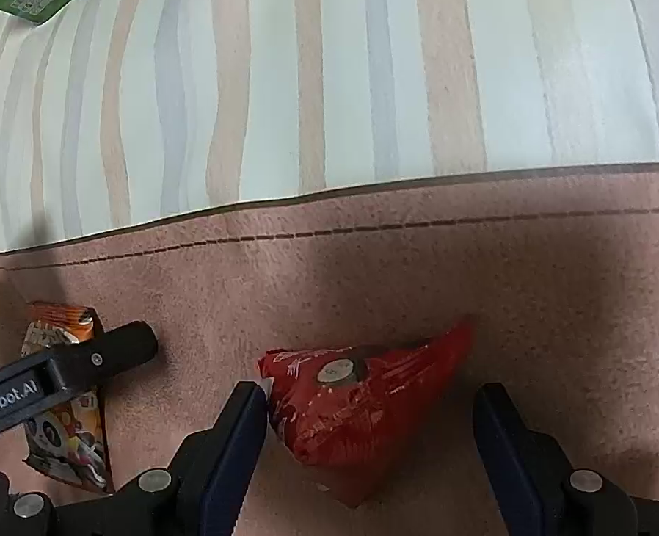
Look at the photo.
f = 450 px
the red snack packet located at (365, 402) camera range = 10.6 cm
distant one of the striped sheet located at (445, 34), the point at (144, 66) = the point at (144, 66)
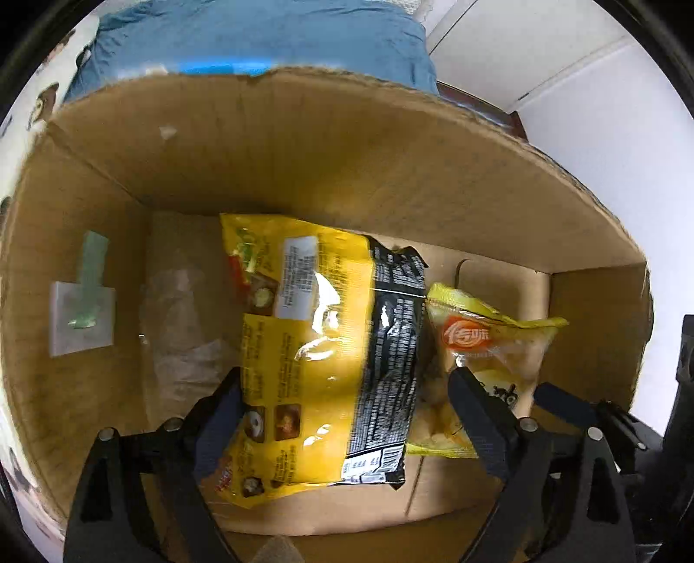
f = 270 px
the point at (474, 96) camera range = 127.9 cm
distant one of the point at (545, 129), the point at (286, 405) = the point at (545, 129)
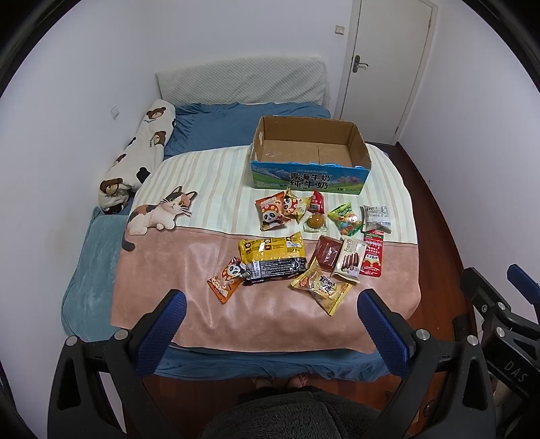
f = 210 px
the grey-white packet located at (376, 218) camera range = 51.5 cm
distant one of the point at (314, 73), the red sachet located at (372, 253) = the point at (314, 73)
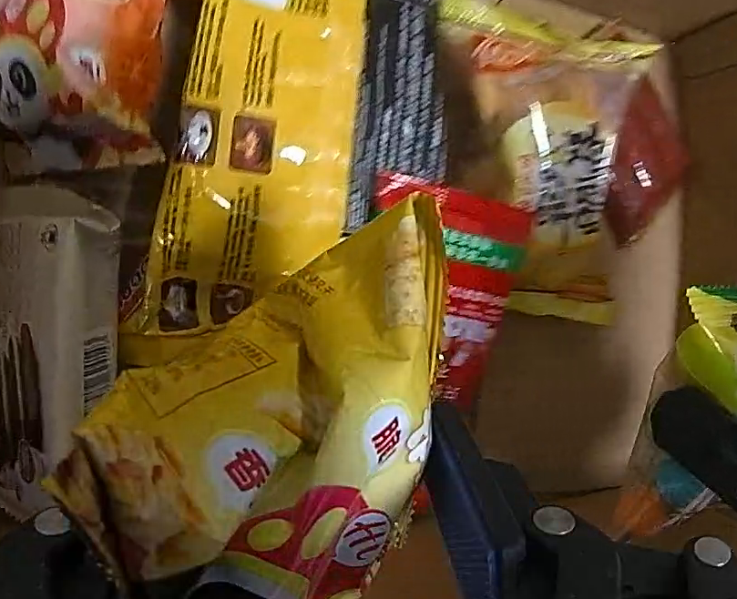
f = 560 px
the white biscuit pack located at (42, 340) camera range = 13.8 cm
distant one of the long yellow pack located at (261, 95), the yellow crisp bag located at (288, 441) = the long yellow pack
